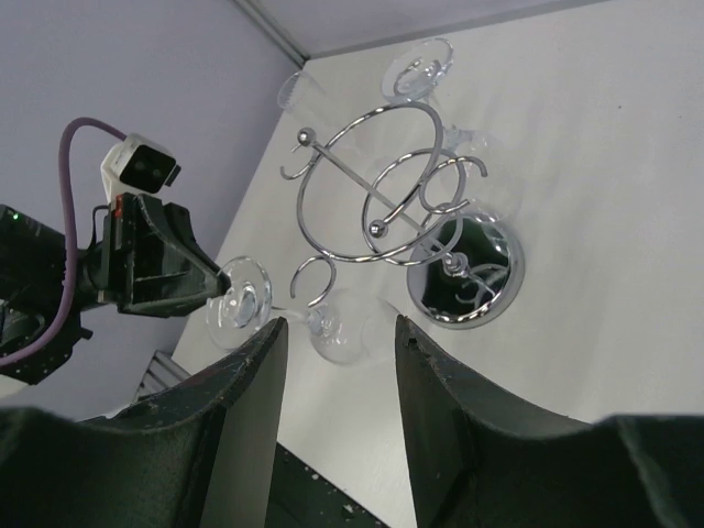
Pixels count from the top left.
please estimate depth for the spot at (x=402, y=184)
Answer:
65.2 cm
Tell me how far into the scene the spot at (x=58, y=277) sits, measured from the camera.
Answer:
38.5 cm
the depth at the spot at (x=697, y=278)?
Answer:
39.0 cm
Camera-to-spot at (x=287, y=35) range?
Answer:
94.6 cm
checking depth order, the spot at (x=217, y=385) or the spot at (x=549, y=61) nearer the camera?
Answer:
the spot at (x=217, y=385)
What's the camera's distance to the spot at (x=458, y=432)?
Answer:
6.6 cm
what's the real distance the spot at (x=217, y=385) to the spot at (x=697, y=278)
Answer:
45.9 cm
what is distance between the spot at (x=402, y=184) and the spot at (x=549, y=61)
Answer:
25.5 cm
